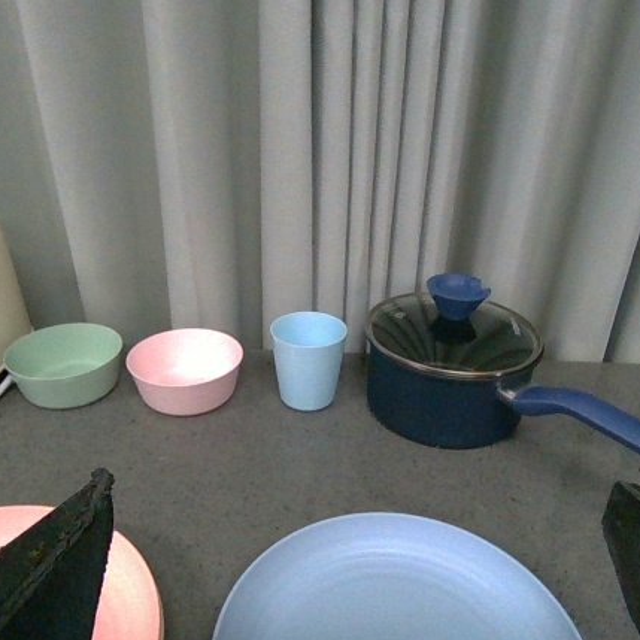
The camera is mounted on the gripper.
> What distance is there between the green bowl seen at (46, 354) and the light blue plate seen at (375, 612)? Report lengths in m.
0.447 m
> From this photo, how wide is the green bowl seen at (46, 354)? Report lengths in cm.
11.0 cm
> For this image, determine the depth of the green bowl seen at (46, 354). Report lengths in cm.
64.2 cm
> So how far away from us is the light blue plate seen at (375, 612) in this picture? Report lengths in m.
0.392 m
